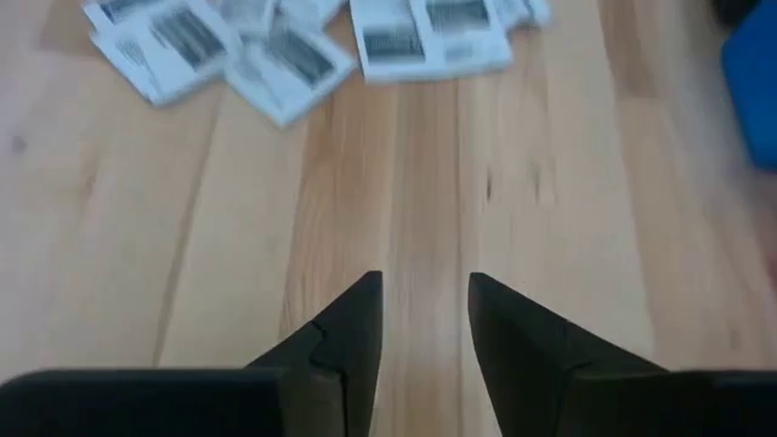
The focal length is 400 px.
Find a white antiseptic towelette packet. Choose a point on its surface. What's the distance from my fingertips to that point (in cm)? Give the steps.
Where the fingertips would meet: pixel (427, 286), depth ~ 10.9 cm
White antiseptic towelette packet: pixel (171, 47), depth ~ 19.6 cm
Forward = object depth - fingertip depth = 19.6 - 10.9 = 8.7 cm
Right of the fingertips ~ -11.9 cm
Down from the fingertips ~ -10.5 cm
Distance = sqrt(forward**2 + right**2 + down**2) = sqrt(8.7**2 + (-11.9)**2 + (-10.5)**2) = 18.1 cm
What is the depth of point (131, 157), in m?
0.177
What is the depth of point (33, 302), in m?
0.152
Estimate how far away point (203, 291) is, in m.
0.163
